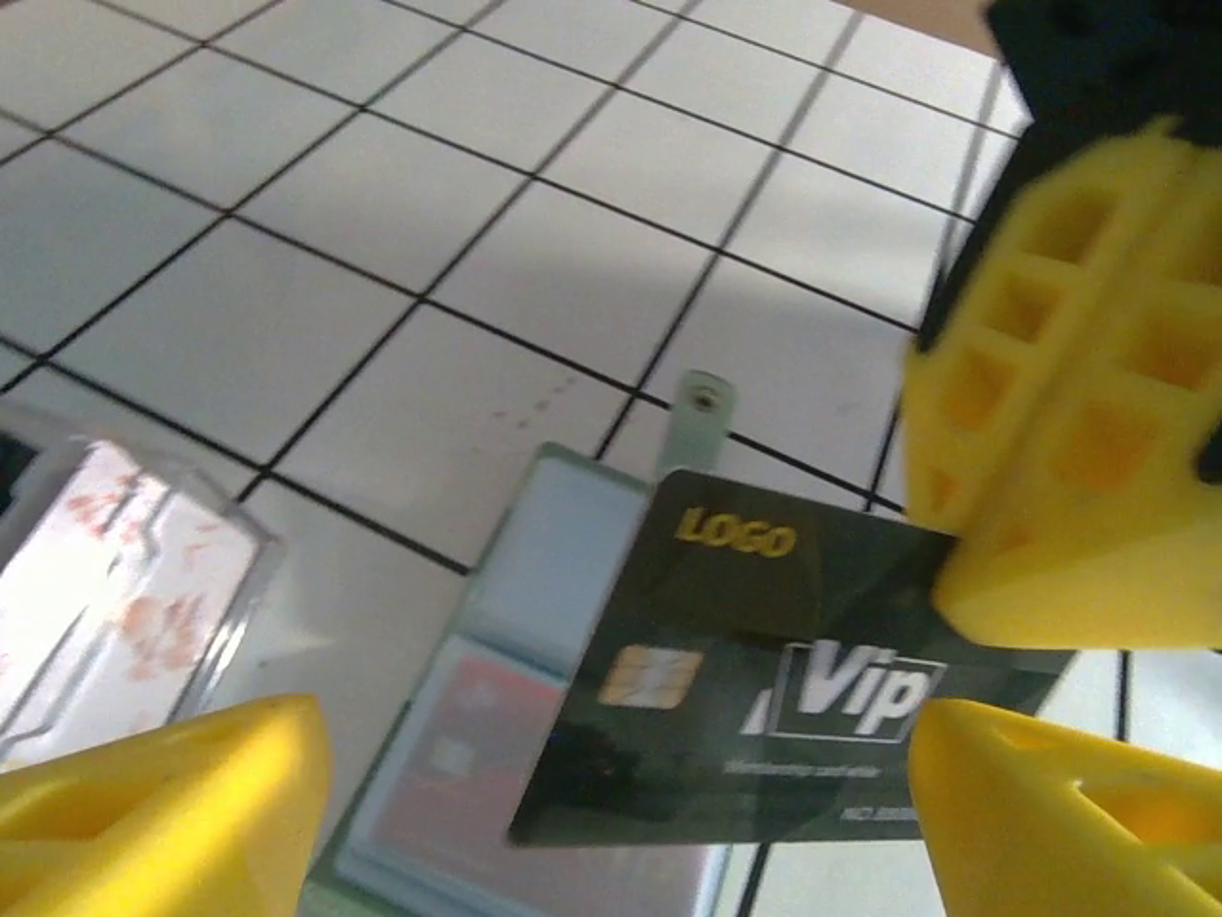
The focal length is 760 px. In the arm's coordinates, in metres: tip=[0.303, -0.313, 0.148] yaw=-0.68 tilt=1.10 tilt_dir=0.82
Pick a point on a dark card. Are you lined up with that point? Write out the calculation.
Dark card: pixel (764, 709)
Going straight down, the gripper lands at: (618, 737)
Error right in the image: about 0.020 m
Error up in the image: about 0.004 m
Image right, in the arm's axes = (cos(yaw), sin(yaw)) = (cos(-0.68), sin(-0.68)) = (0.778, -0.629)
Image up, in the arm's axes = (-sin(yaw), cos(yaw)) = (0.629, 0.778)
Move = error right * image right + error up * image up = 0.020 * (0.778, -0.629) + 0.004 * (0.629, 0.778) = (0.018, -0.009) m
Target = tip + move = (0.303, -0.313) + (0.018, -0.009) = (0.321, -0.322) m
Length of the move = sqrt(0.018^2 + (-0.009)^2) = 0.02012 m
Lined up (within 0.02 m)? 0.02012 >= 0.02, so no
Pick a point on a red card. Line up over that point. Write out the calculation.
Red card: pixel (449, 774)
Going straight down, the gripper lands at: (618, 737)
Error right in the image: about -0.030 m
Error up in the image: about 0.025 m (measured parallel to the ground, though from here the point appears below the landing spot)
Image right, in the arm's axes = (cos(yaw), sin(yaw)) = (cos(-0.68), sin(-0.68)) = (0.778, -0.629)
Image up, in the arm's axes = (-sin(yaw), cos(yaw)) = (0.629, 0.778)
Move = error right * image right + error up * image up = -0.030 * (0.778, -0.629) + 0.025 * (0.629, 0.778) = (-0.008, 0.038) m
Target = tip + move = (0.303, -0.313) + (-0.008, 0.038) = (0.295, -0.275) m
Length of the move = sqrt((-0.008)^2 + 0.038^2) = 0.039 m
Lined up before moving (within 0.02 m)? 0.039 >= 0.02, so no
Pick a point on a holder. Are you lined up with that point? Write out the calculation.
Holder: pixel (545, 554)
Going straight down, the gripper lands at: (618, 737)
Error right in the image: about -0.008 m
Error up in the image: about 0.089 m
Image right, in the arm's axes = (cos(yaw), sin(yaw)) = (cos(-0.68), sin(-0.68)) = (0.778, -0.629)
Image up, in the arm's axes = (-sin(yaw), cos(yaw)) = (0.629, 0.778)
Move = error right * image right + error up * image up = -0.008 * (0.778, -0.629) + 0.089 * (0.629, 0.778) = (0.050, 0.074) m
Target = tip + move = (0.303, -0.313) + (0.050, 0.074) = (0.353, -0.239) m
Length of the move = sqrt(0.050^2 + 0.074^2) = 0.089 m
Lined up (within 0.02 m)? 0.089 >= 0.02, so no
